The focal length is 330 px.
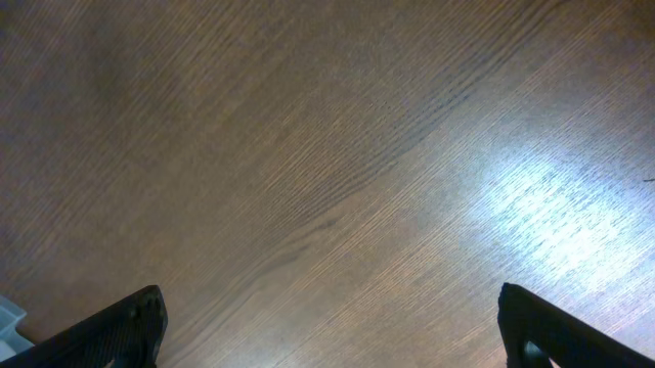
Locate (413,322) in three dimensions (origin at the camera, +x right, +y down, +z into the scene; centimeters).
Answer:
(9.0, 14.1, 33.2)

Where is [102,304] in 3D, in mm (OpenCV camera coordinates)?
(-226, 124, 336)

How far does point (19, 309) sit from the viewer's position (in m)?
0.337

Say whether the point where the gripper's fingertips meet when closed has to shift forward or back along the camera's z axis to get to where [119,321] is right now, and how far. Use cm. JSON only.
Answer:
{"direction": "back", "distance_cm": 1.8}

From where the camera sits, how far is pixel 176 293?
1.086 feet

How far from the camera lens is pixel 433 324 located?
1.091ft

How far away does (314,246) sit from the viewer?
1.034 feet

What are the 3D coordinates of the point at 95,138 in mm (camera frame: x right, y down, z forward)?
(-206, -40, 296)

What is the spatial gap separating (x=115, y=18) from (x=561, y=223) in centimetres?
43.0

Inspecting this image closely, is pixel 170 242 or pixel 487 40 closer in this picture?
pixel 487 40

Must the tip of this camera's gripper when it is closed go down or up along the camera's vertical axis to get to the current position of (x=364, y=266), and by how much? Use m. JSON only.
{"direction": "down", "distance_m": 0.046}

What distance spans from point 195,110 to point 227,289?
0.572 ft

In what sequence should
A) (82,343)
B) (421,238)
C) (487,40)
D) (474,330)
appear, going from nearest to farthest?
1. (82,343)
2. (487,40)
3. (421,238)
4. (474,330)

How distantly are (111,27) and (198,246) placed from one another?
0.670ft

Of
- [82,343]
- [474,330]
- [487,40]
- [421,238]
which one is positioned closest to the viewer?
[82,343]

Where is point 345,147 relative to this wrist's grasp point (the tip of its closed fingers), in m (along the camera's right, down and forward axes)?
(0.019, -0.066, 0.198)

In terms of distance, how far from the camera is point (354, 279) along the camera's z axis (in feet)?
1.058

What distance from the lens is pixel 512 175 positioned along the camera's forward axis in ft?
0.967

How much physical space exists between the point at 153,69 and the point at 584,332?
31.8cm

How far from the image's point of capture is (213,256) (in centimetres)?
32.0

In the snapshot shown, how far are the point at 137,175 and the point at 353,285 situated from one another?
8.97 inches

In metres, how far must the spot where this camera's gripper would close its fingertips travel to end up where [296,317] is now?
0.261

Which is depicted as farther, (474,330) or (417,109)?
(474,330)

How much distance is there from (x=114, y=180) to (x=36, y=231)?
0.099 m

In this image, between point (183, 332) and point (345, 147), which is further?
point (183, 332)

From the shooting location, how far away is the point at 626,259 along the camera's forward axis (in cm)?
31.1

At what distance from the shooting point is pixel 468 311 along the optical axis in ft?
1.076
